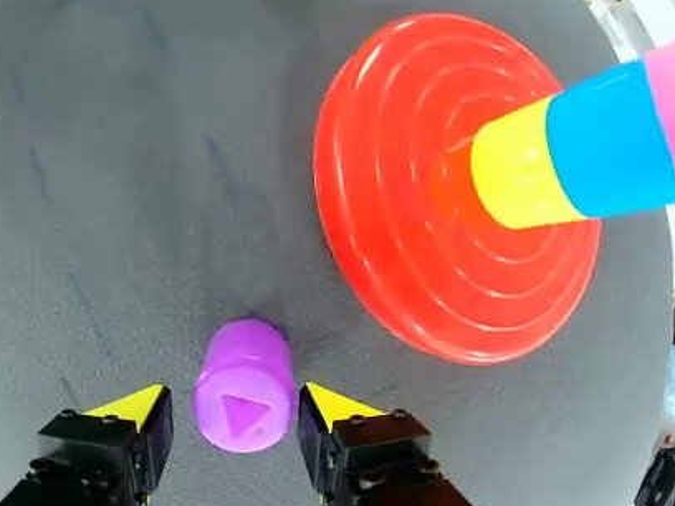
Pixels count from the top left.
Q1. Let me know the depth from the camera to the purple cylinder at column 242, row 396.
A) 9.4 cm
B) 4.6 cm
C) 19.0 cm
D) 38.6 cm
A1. A) 9.4 cm

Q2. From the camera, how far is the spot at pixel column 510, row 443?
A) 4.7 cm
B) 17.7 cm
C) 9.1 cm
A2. B) 17.7 cm

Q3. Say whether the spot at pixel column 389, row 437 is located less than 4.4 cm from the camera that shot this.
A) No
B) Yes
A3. A) No

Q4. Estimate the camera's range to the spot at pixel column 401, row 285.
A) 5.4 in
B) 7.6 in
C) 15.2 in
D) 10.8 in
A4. A) 5.4 in

